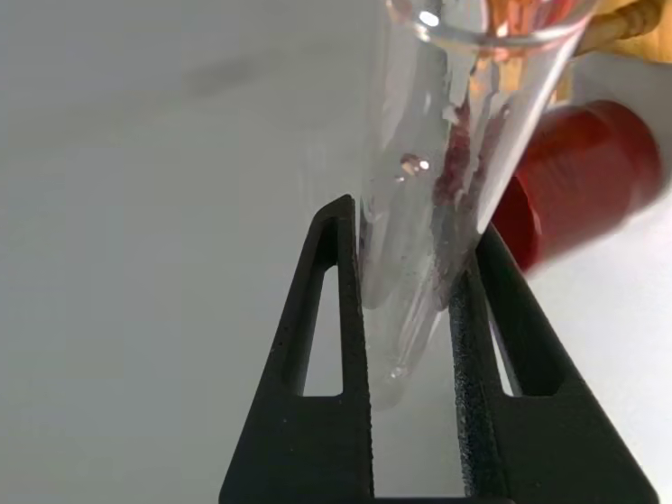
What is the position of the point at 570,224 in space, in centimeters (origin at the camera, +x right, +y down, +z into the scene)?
(11.7, -1.4, 28.7)

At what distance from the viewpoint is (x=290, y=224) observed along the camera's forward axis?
1.574ft

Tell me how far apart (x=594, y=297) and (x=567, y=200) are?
14.0 centimetres

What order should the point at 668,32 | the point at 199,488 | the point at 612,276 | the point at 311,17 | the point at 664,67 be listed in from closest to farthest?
1. the point at 668,32
2. the point at 664,67
3. the point at 612,276
4. the point at 311,17
5. the point at 199,488

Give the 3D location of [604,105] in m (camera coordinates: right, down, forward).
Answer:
(0.146, -0.079, 0.310)

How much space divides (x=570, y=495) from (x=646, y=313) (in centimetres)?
33.1

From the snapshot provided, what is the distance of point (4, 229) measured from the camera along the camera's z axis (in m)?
0.395

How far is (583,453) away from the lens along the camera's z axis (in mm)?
72

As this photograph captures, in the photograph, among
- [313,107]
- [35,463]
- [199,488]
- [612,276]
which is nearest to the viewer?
[612,276]

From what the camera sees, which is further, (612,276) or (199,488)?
(199,488)

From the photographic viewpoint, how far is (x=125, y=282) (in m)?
0.446

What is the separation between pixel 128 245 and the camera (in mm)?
434

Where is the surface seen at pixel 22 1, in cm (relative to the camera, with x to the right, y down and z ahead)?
(-18.3, -14.7, 33.8)

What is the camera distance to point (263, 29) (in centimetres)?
39.9

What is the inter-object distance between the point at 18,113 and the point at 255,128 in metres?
0.154

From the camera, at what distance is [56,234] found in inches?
16.09

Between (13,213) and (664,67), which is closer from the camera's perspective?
(664,67)

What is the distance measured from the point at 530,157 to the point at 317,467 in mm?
240

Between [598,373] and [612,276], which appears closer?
[612,276]

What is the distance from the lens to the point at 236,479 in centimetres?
7.2

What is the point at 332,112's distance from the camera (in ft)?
1.472

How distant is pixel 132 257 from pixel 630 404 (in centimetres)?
37.4

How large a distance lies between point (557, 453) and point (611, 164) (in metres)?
0.256
